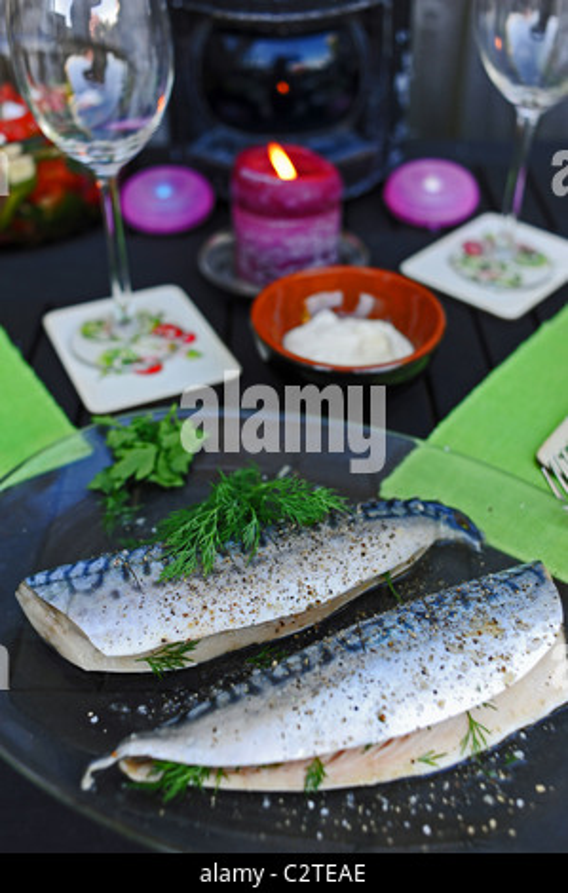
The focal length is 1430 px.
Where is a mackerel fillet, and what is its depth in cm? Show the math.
Pixel: (234, 591)
Opposite edges: (37, 629), (477, 531)
Size in pixels = sqrt((477 - 37)^2 + (629 - 531)^2) = 451 px
Real size: about 21.6 cm
Distance = focal length * real size / size in pixels = 1430 * 21.6 / 451 = 68.5 cm
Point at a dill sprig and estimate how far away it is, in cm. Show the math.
Pixel: (240, 517)
Opposite edges: (162, 546), (333, 491)
Size in pixels = sqrt((333 - 162)^2 + (546 - 491)^2) = 180 px
Real size: about 9.0 cm
Distance = focal length * real size / size in pixels = 1430 * 9.0 / 180 = 71.5 cm
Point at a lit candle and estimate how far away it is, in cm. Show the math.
Pixel: (284, 211)
Opposite edges: (278, 278), (291, 147)
Size in pixels = sqrt((291 - 278)^2 + (278 - 147)^2) = 132 px
Real size: about 8.3 cm
Distance = focal length * real size / size in pixels = 1430 * 8.3 / 132 = 89.9 cm
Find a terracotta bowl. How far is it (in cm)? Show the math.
Pixel: (350, 285)
Opposite edges: (251, 318), (445, 323)
Size in pixels = sqrt((445 - 251)^2 + (323 - 318)^2) = 194 px
Real size: about 11.7 cm
Distance = focal length * real size / size in pixels = 1430 * 11.7 / 194 = 86.2 cm
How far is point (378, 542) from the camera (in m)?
0.71
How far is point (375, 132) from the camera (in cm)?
102.6
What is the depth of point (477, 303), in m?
0.94
